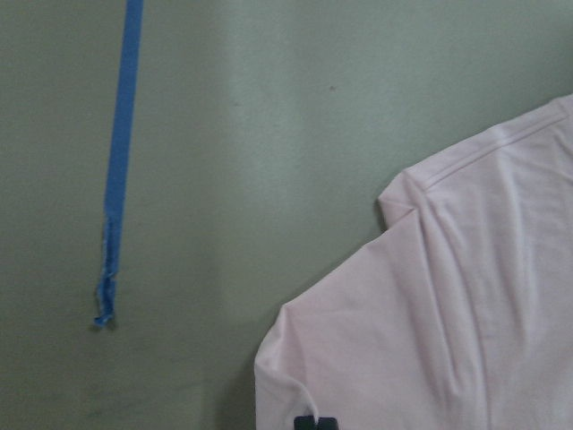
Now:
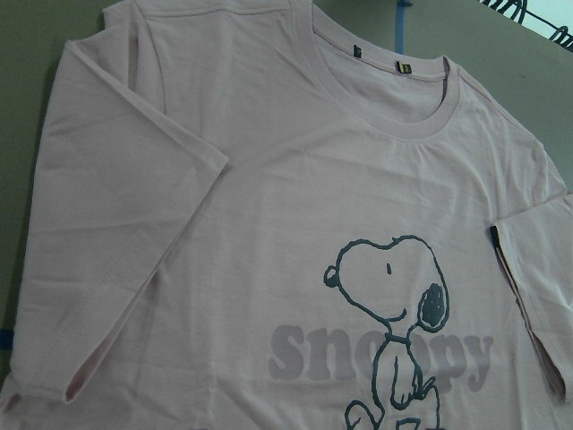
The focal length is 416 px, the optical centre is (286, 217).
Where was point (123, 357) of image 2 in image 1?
out of view
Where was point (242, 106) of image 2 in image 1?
[550, 266]
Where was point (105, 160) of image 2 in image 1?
[434, 392]
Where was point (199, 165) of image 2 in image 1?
[531, 366]
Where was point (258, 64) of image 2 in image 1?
[550, 202]
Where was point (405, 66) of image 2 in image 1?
out of view
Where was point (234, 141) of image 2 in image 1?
[556, 319]
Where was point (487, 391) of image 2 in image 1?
out of view
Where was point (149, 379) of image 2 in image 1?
out of view
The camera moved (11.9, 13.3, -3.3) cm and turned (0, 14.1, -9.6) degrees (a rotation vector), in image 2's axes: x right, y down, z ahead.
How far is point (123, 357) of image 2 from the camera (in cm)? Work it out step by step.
In image 1: out of view, so can't triangulate
Depth ≈ 23.8 cm
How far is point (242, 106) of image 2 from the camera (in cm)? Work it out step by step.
In image 1: (550, 266)
Lens distortion: small
With the camera's turn undone = (550, 266) rotated by (0, -14.1, 9.6) degrees = (414, 291)
Shift in y = 291 − 106 = 185 px
Pixels from centre = 291 − 217 = 74 px
Depth = (focal length × move down − pixels from centre × move ahead) / shift = (416 × 13.3 − 74 × (-3.3)) / 185 = (5532.8 − (-244.2)) / 185 = 5777 / 185 = 31.2 cm
